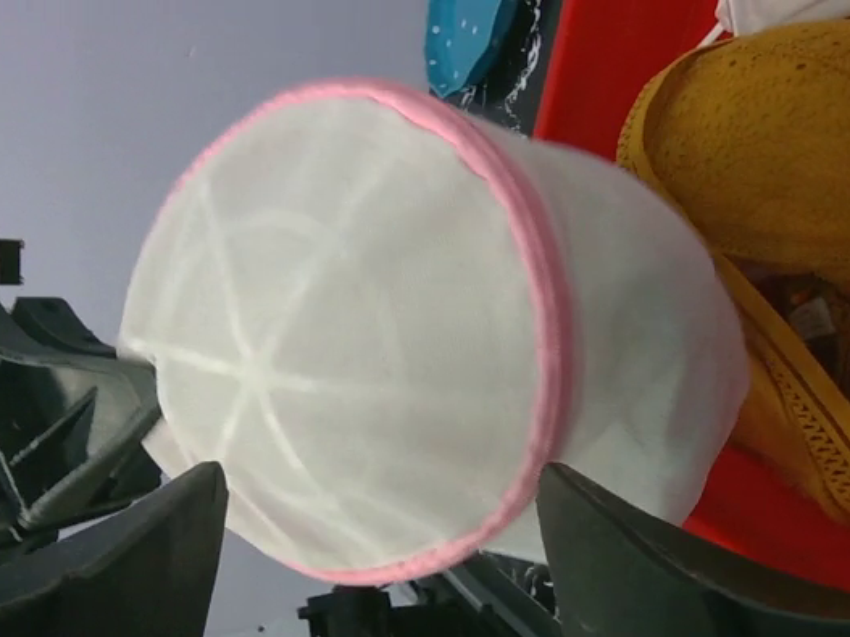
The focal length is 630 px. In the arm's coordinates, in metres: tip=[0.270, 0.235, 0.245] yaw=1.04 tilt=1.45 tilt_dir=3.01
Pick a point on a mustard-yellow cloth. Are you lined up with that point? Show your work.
Mustard-yellow cloth: at (763, 133)
Where the gripper would land if lowered vertically: (485, 480)
Error right in the image ≈ 0.007 m
Error up in the image ≈ 0.125 m
Image right, in the arm's axes = (cos(yaw), sin(yaw)) = (cos(1.04), sin(1.04)) = (0.506, 0.862)
Image up, in the arm's axes = (-sin(yaw), cos(yaw)) = (-0.862, 0.506)
Move = error right * image right + error up * image up = 0.007 * (0.506, 0.862) + 0.125 * (-0.862, 0.506) = (-0.104, 0.069) m
Goal = tip + move = (0.270, 0.235) + (-0.104, 0.069) = (0.166, 0.304) m
Length of the move = sqrt((-0.104)^2 + 0.069^2) = 0.125 m
Lined up (within 0.02 m)? 0.125 >= 0.02, so no
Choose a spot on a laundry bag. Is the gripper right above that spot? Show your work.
Laundry bag: at (399, 305)
Where the gripper would land if lowered vertically: (485, 480)
Error right in the image ≈ 0.004 m
Error up in the image ≈ 0.042 m
Image right, in the arm's axes = (cos(yaw), sin(yaw)) = (cos(1.04), sin(1.04)) = (0.506, 0.862)
Image up, in the arm's axes = (-sin(yaw), cos(yaw)) = (-0.862, 0.506)
Move = error right * image right + error up * image up = 0.004 * (0.506, 0.862) + 0.042 * (-0.862, 0.506) = (-0.034, 0.025) m
Goal = tip + move = (0.270, 0.235) + (-0.034, 0.025) = (0.236, 0.260) m
Length of the move = sqrt((-0.034)^2 + 0.025^2) = 0.042 m
Lined up (within 0.02 m)? 0.042 >= 0.02, so no
